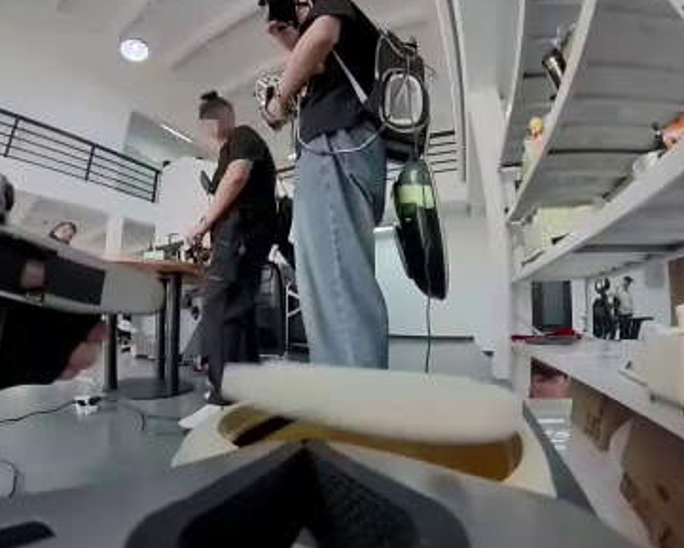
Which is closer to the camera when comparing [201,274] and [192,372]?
[201,274]

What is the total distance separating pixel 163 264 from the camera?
4.186 feet

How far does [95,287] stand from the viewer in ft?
0.38

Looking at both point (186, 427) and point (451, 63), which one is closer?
point (186, 427)

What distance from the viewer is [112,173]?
170.51 inches

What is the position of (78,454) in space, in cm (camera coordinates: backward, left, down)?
(-56.4, 81.5, 55.8)

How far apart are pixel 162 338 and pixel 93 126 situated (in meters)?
5.26

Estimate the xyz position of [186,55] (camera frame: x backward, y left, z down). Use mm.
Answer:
(-4561, 2942, -4511)

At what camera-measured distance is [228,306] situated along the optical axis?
4.029 feet

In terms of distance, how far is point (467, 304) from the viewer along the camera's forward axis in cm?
449.5

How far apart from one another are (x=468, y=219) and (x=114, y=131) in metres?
6.77

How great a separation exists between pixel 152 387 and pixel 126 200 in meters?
4.83

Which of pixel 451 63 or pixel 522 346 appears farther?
pixel 451 63

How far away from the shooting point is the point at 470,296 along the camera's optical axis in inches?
176.88

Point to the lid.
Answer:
[366,401]

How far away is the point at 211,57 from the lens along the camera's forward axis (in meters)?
4.73

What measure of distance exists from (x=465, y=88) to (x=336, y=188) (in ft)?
7.35

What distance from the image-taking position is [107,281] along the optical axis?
12.2cm
